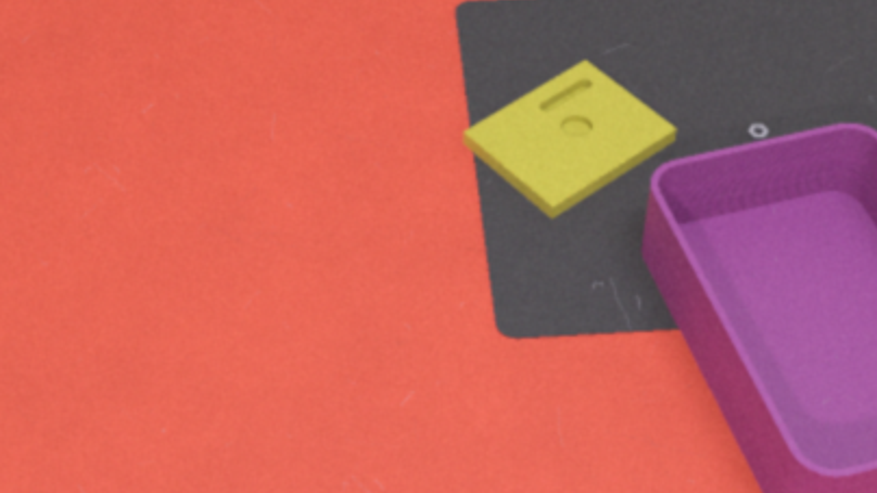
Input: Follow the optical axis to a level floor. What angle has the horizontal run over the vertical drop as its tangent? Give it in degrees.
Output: 41
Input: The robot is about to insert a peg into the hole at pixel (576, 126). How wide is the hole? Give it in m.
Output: 0.02
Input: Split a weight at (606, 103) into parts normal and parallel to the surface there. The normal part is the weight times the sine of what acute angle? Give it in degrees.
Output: 90
